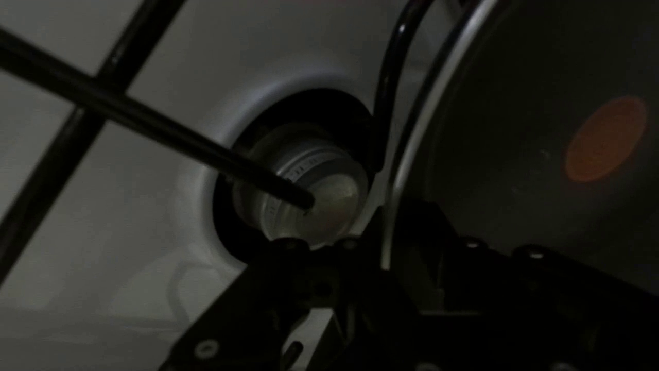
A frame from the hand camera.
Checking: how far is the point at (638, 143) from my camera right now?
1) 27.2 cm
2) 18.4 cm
2
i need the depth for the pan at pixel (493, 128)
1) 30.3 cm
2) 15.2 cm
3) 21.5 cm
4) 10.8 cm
2
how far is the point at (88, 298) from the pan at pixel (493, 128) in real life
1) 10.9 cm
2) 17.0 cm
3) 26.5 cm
2
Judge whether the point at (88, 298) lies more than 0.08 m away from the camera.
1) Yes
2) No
1
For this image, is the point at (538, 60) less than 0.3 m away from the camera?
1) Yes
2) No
1
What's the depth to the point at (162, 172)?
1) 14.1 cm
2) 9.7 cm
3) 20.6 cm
1
